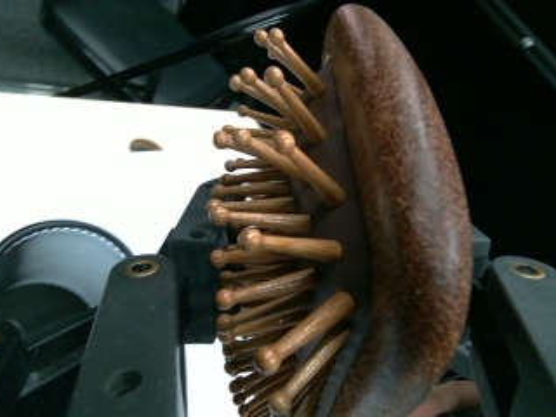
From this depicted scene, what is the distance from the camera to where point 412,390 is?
65 mm

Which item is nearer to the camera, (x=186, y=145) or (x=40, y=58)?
(x=186, y=145)

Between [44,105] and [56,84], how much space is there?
101.1 cm

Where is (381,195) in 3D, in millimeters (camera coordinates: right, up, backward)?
(18, 2, -66)

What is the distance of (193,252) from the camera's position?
85 millimetres

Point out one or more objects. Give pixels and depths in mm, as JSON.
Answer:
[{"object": "wooden hairbrush", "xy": [388, 226], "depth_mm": 64}]

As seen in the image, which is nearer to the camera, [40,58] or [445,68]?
[445,68]

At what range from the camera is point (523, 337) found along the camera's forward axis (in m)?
0.06

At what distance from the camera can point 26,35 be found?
1.30 m

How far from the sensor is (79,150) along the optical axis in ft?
1.40

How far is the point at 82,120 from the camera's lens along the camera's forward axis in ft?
1.47

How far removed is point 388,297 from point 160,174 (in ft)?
1.38

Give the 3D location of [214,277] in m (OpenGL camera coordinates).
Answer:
(-0.014, -0.016, -0.087)

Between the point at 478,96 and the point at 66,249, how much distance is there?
3.893ft

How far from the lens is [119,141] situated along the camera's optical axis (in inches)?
18.36

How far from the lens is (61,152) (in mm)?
410

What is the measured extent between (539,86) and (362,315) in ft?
4.04

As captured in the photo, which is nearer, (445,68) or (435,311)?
(435,311)
